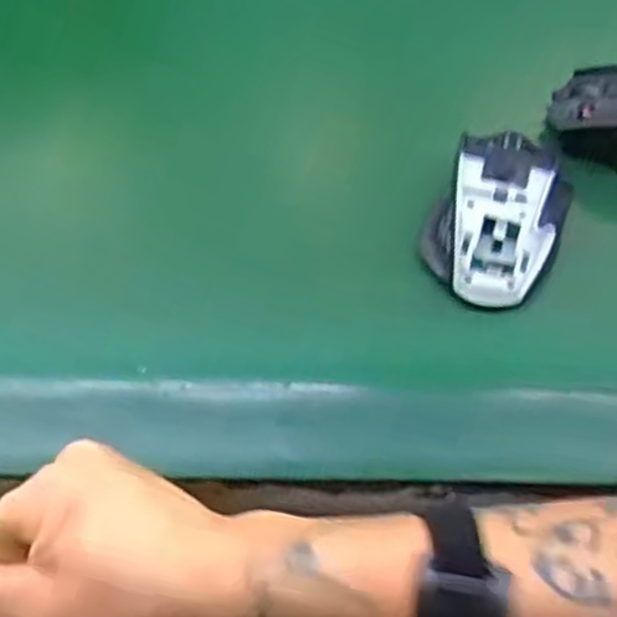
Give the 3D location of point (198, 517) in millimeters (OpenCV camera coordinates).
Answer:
(-43, 82, 340)

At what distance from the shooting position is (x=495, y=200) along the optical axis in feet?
1.571

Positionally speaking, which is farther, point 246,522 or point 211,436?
point 211,436

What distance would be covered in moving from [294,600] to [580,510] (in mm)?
117

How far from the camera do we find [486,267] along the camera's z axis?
483 mm

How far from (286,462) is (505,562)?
12.9cm

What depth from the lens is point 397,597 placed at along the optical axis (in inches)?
12.79

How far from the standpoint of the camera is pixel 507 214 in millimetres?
477

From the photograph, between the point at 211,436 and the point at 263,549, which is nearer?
the point at 263,549

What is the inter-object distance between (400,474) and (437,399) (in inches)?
2.18

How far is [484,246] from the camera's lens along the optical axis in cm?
48.4

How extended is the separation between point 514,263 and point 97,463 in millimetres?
251

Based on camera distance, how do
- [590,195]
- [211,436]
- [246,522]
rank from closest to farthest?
[246,522] < [211,436] < [590,195]

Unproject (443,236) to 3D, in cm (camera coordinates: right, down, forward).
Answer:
(7.4, -3.9, 48.3)

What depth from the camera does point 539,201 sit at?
1.569 feet

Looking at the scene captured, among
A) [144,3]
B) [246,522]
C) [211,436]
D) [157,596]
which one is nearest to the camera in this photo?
[157,596]

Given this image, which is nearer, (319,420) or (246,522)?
(246,522)

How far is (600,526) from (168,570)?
0.164 m

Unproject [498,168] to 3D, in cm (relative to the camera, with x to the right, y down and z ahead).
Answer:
(10.3, -7.6, 48.2)

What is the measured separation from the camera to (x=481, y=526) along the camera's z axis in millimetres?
344

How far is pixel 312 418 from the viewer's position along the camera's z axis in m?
0.443

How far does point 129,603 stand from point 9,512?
0.189 feet

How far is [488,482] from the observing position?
417mm
